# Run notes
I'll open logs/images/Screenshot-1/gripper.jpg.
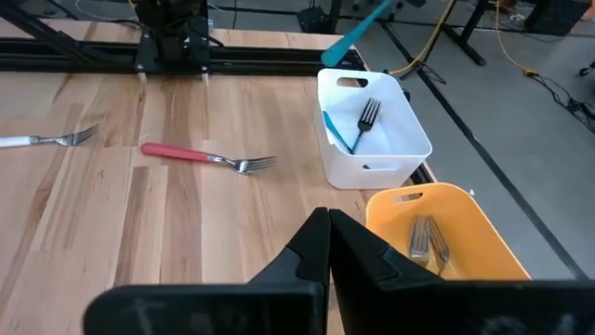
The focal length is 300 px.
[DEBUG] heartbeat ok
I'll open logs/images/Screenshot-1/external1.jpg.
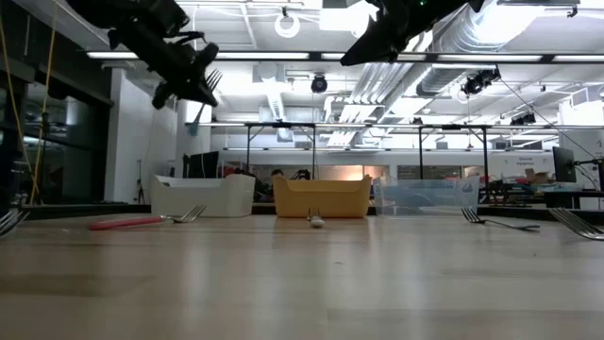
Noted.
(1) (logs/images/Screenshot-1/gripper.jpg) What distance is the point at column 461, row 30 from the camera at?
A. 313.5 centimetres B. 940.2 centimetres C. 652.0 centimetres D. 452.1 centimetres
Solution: A
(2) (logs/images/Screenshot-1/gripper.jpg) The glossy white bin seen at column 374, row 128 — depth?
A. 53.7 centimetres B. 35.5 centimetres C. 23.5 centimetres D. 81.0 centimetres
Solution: A
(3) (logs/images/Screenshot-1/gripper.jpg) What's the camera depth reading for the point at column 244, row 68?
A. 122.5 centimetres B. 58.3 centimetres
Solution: B
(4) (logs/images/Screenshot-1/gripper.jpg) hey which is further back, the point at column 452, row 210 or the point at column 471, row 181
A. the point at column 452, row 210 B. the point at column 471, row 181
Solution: B
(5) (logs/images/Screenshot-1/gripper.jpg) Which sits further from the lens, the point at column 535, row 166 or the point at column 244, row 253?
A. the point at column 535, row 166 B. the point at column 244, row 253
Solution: A
